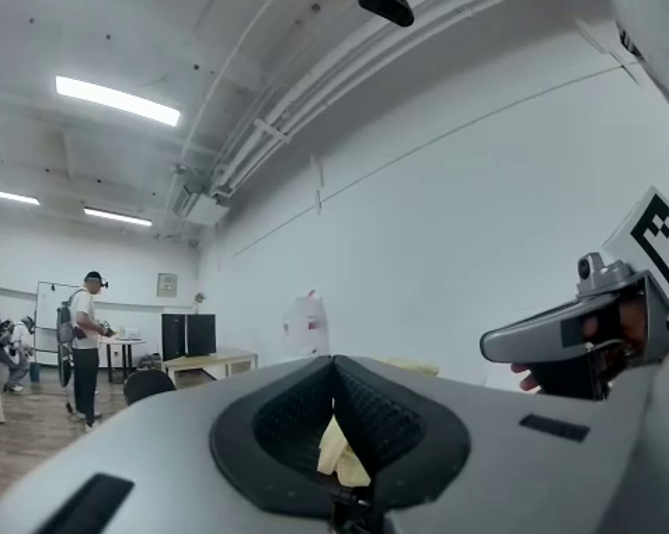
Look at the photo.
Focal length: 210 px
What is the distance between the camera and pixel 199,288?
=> 4.36 m
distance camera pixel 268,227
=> 2.45 m
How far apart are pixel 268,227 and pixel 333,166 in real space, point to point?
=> 1.11 m
